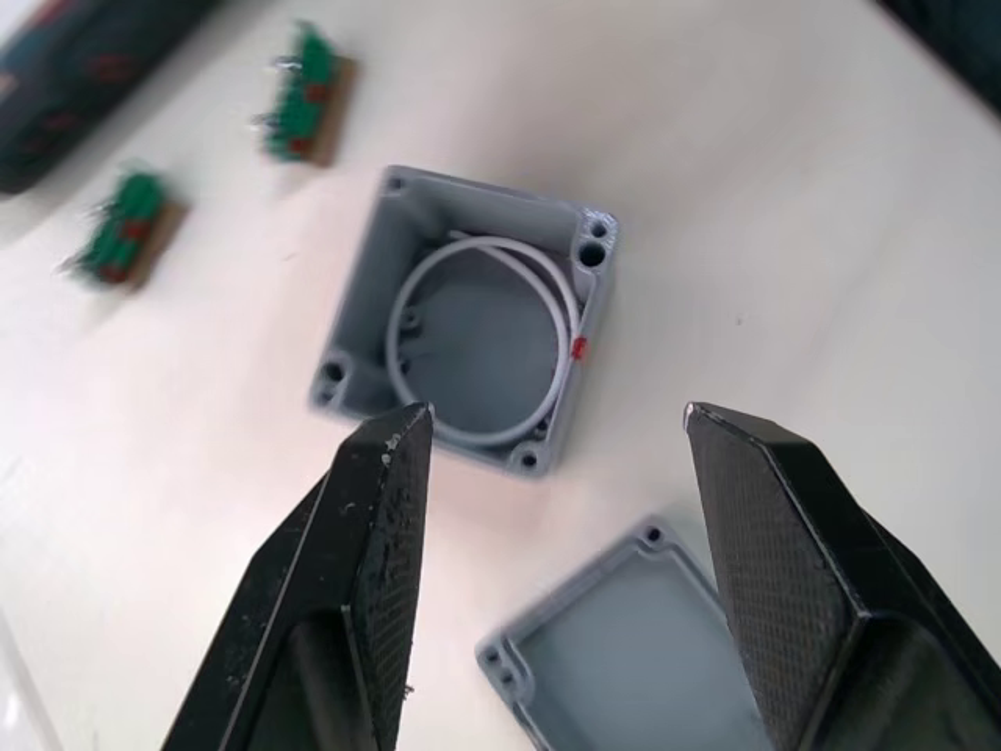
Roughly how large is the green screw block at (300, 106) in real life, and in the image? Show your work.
Physical size: about 5.3 cm
Opposite edges: (283, 159), (323, 37)
Size in pixels = sqrt((323 - 283)^2 + (159 - 37)^2) = 128 px
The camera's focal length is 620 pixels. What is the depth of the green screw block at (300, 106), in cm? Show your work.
Depth = focal length * physical size / size in pixels = 620 * 5.3 / 128 = 25.7 cm
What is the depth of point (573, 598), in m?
0.190
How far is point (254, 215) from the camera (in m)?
0.246
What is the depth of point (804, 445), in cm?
7.5
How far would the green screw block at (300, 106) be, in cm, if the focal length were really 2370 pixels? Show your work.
Depth = focal length * physical size / size in pixels = 2370 * 5.3 / 128 = 98.1 cm
